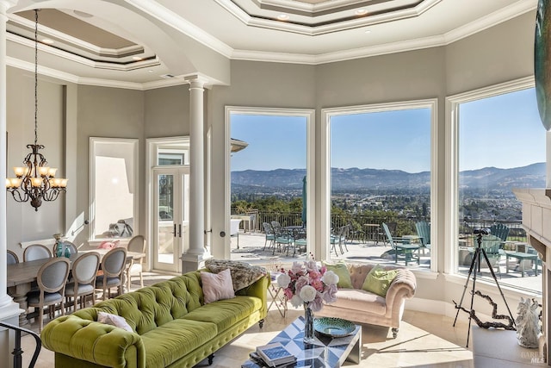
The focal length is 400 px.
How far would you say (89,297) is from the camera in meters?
5.74

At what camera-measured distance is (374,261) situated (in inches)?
222

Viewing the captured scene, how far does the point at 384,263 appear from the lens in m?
5.58

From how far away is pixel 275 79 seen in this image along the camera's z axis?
5.82m

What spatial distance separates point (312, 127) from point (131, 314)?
3.61 metres

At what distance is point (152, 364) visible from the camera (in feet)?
9.49

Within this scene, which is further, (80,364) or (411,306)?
(411,306)

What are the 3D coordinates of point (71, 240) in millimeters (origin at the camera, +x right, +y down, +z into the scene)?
(-3529, 981, 6840)

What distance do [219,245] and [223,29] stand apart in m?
2.91

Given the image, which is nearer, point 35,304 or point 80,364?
point 80,364

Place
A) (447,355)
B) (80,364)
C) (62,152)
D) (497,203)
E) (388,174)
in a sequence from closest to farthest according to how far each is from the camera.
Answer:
1. (80,364)
2. (447,355)
3. (497,203)
4. (388,174)
5. (62,152)

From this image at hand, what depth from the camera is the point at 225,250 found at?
571 cm

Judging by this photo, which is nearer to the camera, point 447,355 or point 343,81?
point 447,355

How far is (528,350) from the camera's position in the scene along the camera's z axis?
3023 millimetres

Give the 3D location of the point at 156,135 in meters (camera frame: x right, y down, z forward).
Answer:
(-2.21, -0.89, 7.33)

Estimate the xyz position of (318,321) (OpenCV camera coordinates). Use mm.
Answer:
(401, 1295, 3727)

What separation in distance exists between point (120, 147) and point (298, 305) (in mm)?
5518

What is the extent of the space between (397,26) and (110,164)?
18.1ft

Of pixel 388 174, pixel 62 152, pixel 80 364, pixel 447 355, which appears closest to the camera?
pixel 80 364

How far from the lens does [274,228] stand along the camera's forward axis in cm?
596

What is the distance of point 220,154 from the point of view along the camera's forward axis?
5715mm

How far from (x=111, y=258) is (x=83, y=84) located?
3.49 metres

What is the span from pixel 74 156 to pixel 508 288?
684 cm
